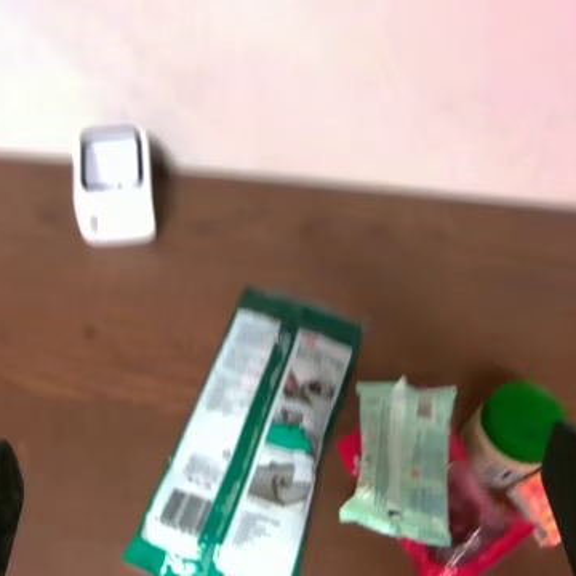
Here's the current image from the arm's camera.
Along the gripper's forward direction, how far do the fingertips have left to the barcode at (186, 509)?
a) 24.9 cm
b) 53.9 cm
a)
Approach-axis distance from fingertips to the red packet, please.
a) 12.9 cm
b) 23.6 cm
b)
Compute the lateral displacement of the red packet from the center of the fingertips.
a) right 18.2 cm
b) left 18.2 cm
a)
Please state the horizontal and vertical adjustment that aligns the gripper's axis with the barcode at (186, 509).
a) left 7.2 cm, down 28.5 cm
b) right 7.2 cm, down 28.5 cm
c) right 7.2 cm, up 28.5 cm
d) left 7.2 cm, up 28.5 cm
a)
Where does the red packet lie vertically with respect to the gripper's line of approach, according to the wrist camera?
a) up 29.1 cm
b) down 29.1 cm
b)
